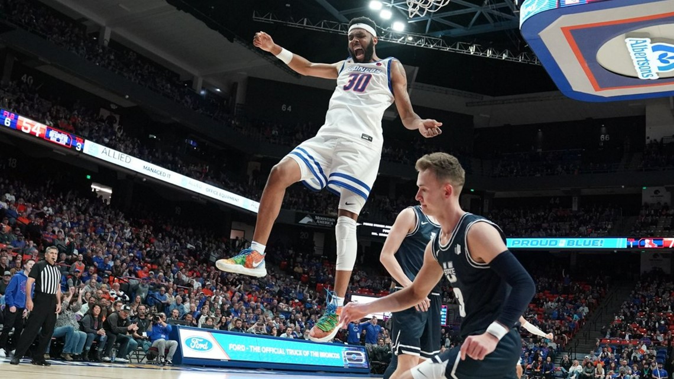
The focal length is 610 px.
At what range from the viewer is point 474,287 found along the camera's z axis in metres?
3.88

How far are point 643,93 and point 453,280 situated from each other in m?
15.7

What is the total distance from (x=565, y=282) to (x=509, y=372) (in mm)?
34851

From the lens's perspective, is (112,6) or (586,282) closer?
(112,6)

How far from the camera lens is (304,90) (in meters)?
40.1

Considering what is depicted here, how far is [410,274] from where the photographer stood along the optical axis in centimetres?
624

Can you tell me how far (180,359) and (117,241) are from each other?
11.2m

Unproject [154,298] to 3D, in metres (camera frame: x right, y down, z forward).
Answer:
(-5.45, 3.27, 18.31)

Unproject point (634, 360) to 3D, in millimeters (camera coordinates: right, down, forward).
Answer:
(11234, 6461, 23188)

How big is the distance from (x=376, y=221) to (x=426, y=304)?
32127mm

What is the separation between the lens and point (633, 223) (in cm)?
3566

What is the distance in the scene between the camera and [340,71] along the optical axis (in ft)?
18.6

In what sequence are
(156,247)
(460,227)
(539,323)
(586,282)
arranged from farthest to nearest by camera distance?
(586,282), (539,323), (156,247), (460,227)

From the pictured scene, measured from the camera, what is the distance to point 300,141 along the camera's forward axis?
37.4m

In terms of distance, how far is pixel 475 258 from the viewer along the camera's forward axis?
379 centimetres

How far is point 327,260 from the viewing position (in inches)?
1495

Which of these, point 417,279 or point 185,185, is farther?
point 185,185

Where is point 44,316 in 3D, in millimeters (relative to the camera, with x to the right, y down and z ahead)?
(-5035, 2185, 10539)

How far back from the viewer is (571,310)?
32156 mm

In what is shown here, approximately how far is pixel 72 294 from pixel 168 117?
20.2 m

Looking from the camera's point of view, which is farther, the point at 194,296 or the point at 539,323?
the point at 539,323

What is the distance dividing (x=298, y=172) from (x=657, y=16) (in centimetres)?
1226

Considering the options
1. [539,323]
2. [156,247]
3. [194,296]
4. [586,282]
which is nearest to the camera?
[194,296]
